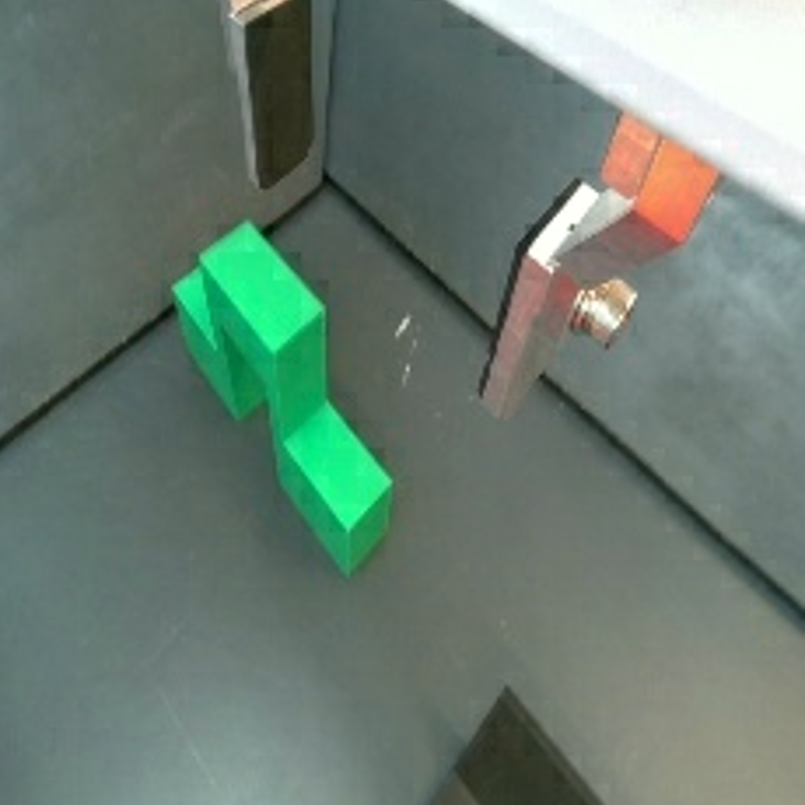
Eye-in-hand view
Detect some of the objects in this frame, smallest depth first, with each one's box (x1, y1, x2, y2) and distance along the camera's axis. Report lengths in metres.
1. red object: [602, 116, 718, 245], 0.092 m
2. green block: [175, 224, 392, 574], 0.249 m

